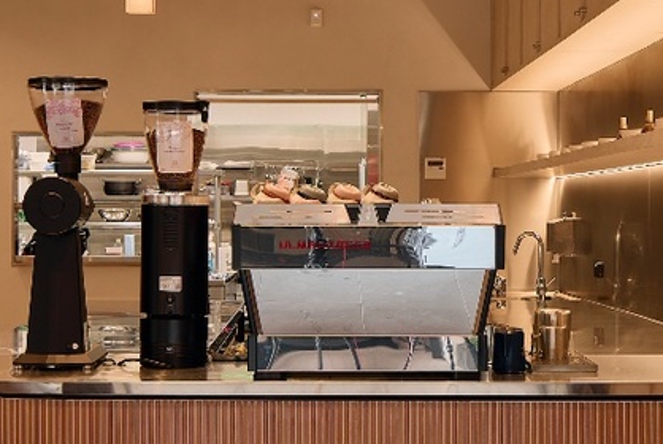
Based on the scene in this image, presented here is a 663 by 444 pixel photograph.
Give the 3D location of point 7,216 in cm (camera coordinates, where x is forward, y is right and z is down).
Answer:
(834, -199, -4)

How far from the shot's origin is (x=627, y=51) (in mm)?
5952

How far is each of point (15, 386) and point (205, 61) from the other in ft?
16.4

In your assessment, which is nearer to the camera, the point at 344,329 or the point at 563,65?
the point at 344,329

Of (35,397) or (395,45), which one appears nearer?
(35,397)

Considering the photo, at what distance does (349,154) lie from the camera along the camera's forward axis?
8333 mm

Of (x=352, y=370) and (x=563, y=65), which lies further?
(x=563, y=65)

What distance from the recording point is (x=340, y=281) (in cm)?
348

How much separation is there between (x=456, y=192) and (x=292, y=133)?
1.07 meters

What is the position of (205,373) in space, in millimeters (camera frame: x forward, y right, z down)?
(3613, -333, 400)

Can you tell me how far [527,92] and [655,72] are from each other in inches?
108

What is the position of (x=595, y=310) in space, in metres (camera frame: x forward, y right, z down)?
(6.26, 1.22, 0.41)

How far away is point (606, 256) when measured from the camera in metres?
6.56

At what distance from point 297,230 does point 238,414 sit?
49cm

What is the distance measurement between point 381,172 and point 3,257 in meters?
2.37

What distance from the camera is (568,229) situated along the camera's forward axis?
7.05 m

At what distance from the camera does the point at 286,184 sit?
13.3ft

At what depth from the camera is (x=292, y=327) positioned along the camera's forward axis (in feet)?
11.6

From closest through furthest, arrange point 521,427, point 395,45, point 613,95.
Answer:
point 521,427
point 613,95
point 395,45

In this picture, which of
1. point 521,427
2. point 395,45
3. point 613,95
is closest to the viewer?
point 521,427

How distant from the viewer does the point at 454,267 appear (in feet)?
11.3

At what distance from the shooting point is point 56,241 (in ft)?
12.1

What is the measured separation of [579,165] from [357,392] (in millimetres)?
2841
